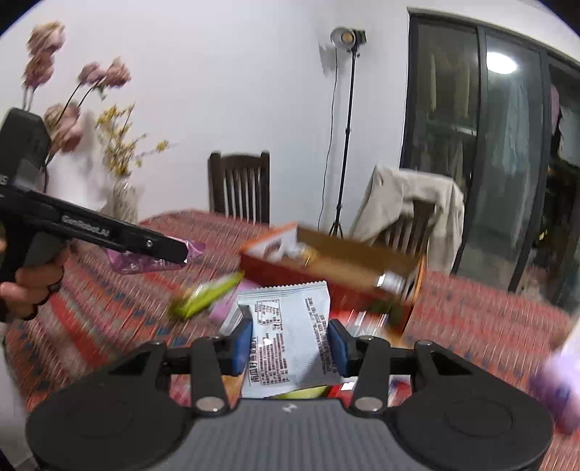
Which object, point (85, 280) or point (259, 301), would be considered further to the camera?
point (85, 280)

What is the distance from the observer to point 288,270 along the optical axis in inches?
18.11

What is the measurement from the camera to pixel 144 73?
62.4 cm

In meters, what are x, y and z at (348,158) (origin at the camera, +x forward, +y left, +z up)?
(1.807, -0.413, 0.748)

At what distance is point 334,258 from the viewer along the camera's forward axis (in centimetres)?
66.0

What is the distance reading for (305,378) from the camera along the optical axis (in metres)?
0.121

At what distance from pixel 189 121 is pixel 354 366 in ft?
3.428

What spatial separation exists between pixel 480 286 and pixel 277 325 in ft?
2.250

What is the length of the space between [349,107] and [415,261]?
61.02 inches

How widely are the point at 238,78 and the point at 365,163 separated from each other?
113.1 centimetres

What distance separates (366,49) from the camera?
146.1 cm

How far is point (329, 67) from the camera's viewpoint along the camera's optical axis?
1562mm

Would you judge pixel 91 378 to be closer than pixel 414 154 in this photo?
Yes

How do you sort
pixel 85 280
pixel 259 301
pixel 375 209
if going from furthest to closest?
pixel 375 209, pixel 85 280, pixel 259 301

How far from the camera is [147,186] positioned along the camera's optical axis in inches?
32.08

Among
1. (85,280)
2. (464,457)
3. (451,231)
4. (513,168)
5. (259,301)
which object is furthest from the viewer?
(513,168)

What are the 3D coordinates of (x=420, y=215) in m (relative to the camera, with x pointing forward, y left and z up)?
(1.212, -0.639, 0.232)

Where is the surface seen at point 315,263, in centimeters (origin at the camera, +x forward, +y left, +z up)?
(63.3, -5.7, -0.4)

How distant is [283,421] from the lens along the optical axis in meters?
0.052

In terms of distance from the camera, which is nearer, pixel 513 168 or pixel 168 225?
pixel 168 225

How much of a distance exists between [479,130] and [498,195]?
510 mm

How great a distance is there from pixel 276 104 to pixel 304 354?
4.753ft

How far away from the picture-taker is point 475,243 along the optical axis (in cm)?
176.0
